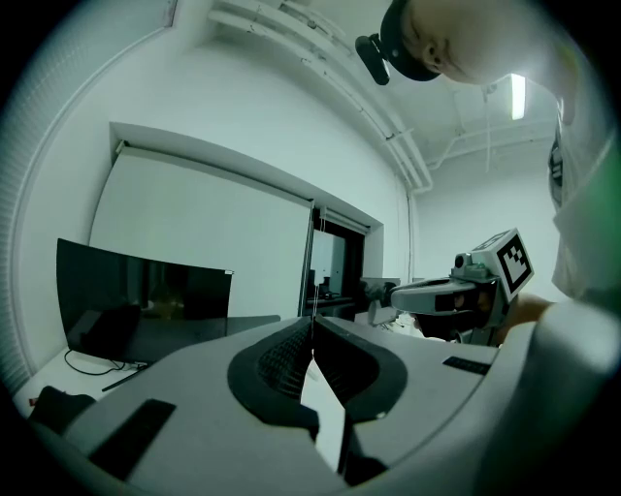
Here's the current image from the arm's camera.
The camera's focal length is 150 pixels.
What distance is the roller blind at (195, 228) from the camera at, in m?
The depth is 0.655 m.
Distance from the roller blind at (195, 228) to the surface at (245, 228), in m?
~0.281 m
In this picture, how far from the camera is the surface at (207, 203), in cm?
69.3 cm, roughly.
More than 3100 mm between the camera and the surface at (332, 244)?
No
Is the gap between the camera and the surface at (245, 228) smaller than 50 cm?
No
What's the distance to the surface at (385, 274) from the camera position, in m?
Its depth is about 1.547 m.
